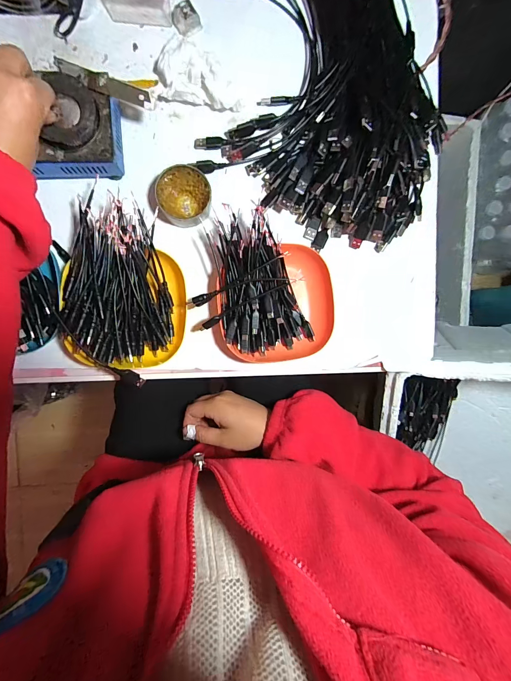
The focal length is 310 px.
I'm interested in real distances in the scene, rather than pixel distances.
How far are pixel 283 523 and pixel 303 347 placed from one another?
8.09 inches

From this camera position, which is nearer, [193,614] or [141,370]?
[193,614]

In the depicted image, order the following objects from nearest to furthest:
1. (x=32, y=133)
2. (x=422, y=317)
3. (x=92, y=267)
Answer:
(x=32, y=133) < (x=92, y=267) < (x=422, y=317)

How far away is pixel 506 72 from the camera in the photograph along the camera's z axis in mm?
603

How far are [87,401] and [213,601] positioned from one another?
0.842 meters

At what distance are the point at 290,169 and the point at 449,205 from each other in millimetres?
574

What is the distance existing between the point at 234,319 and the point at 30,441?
0.839m

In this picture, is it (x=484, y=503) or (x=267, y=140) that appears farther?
(x=484, y=503)

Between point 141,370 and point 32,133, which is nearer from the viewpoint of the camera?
point 32,133

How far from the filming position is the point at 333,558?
0.223 m

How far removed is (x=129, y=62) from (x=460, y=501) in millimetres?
634

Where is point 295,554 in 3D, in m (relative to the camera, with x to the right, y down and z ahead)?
(0.030, 0.159, 0.232)

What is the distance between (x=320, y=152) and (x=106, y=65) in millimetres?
279

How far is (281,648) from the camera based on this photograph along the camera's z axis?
0.180m

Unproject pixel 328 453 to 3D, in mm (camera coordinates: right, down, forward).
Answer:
(84, 129, 358)

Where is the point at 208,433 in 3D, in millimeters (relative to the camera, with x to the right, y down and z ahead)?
(-59, 117, 394)

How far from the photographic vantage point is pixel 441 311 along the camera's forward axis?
794mm

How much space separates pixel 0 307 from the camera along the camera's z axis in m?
0.260

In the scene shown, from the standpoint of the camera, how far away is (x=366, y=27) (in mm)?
360

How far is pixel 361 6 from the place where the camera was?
14.39 inches

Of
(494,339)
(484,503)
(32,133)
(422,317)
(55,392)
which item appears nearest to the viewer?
(32,133)

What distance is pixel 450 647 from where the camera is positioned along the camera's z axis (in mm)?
183

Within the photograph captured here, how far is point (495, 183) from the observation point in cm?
72.3
